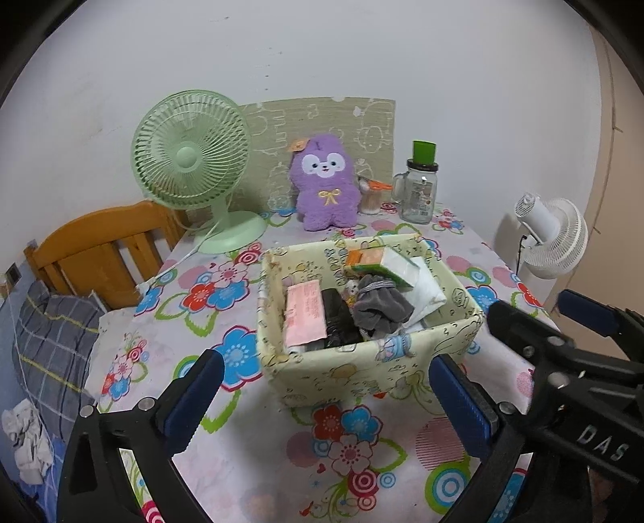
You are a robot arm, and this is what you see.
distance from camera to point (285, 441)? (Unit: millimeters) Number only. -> 203
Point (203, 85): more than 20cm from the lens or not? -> Yes.
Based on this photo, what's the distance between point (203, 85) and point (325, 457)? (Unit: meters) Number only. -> 0.705
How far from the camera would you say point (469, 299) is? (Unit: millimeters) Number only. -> 204
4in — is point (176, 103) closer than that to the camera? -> No.
